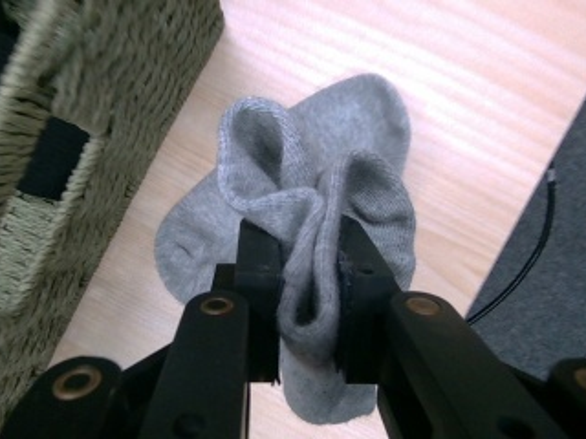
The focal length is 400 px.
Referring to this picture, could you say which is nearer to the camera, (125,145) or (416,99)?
(125,145)

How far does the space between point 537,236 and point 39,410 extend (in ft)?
3.324

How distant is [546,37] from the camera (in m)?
0.223

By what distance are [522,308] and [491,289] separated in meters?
0.079

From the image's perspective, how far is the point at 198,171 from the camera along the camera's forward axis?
220 mm

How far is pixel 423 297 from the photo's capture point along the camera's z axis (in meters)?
0.078

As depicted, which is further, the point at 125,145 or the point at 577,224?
the point at 577,224

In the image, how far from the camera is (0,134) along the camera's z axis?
3.94 inches

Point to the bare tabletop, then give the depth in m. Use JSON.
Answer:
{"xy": [440, 101], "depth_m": 0.223}

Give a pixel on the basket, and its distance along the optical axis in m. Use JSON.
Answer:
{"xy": [2, 211], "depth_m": 0.114}

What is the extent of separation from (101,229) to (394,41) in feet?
0.607

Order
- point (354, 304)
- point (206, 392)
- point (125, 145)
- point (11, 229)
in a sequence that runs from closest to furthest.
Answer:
point (206, 392) → point (354, 304) → point (125, 145) → point (11, 229)

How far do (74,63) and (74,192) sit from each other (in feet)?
0.181

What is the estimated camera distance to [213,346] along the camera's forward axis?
0.061 meters

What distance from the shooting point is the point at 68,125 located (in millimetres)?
180

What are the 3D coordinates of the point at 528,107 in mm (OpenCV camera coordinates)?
(126, -61, 224)

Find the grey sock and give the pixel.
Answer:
[314, 183]

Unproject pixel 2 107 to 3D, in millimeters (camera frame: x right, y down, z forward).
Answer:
(-76, -30, 98)

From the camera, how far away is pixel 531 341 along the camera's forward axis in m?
0.916

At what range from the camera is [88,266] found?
203 mm
